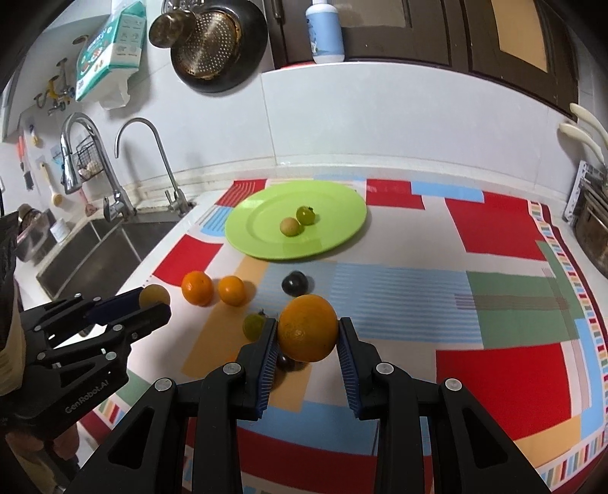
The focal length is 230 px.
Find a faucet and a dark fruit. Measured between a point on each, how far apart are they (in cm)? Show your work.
Faucet: pixel (178, 203), depth ≈ 45.5 cm
Dark fruit: pixel (294, 285), depth ≈ 23.8 cm
Gap in the image plane ≈ 31.6 cm
Depth gap = 45.5 - 23.8 = 21.7 cm
Total distance = sqrt(gap in the image plane^2 + depth gap^2) = sqrt(31.6^2 + 21.7^2) = 38.3 cm
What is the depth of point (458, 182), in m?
0.362
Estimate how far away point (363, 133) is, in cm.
37.3
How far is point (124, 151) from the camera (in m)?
0.501
